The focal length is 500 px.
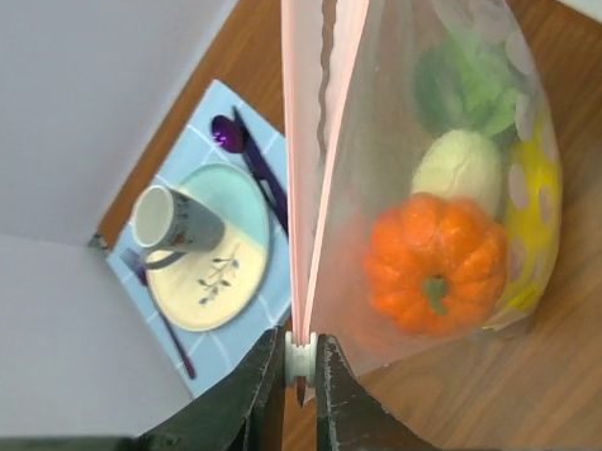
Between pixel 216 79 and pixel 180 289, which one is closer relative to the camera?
pixel 180 289

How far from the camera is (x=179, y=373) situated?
60.3 cm

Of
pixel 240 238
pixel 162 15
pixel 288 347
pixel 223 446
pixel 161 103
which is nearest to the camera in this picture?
pixel 223 446

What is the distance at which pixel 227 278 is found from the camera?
581 mm

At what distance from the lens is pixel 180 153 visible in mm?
683

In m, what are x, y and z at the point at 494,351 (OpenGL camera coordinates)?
(0.162, -0.105, -0.397)

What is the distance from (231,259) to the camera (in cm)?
58.4

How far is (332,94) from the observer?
15.7 centimetres

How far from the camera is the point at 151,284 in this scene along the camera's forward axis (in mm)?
656

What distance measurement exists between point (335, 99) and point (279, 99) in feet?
1.507

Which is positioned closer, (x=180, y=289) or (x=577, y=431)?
(x=577, y=431)

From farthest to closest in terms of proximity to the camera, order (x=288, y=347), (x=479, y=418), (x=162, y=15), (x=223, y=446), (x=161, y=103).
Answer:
(x=161, y=103), (x=162, y=15), (x=479, y=418), (x=288, y=347), (x=223, y=446)

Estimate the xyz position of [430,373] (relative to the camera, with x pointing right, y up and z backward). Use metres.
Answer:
(0.115, -0.131, -0.426)

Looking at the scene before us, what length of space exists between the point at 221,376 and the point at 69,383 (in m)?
0.168

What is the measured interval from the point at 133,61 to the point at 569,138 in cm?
53.9

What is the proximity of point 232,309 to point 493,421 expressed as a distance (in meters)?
0.303

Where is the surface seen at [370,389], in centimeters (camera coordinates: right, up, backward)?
(6.6, -15.5, -45.6)

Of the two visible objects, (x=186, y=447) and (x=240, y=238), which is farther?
(x=240, y=238)

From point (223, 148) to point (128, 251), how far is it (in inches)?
8.32

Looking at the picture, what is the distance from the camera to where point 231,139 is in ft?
2.024

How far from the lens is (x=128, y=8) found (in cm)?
63.1

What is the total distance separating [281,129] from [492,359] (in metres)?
0.345

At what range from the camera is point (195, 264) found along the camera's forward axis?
616 millimetres
